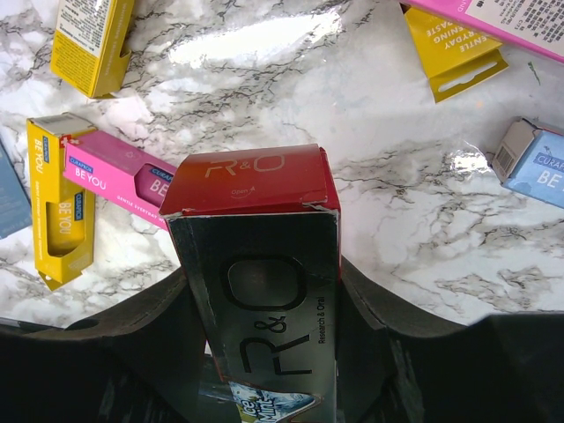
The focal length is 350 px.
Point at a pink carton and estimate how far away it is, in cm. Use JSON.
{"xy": [102, 163], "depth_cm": 25.7}
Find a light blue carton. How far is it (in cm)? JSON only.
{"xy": [527, 163], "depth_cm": 17.0}
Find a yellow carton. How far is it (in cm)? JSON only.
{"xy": [62, 204], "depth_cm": 30.4}
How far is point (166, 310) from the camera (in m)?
0.084
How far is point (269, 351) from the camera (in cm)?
12.4
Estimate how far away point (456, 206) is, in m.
0.227
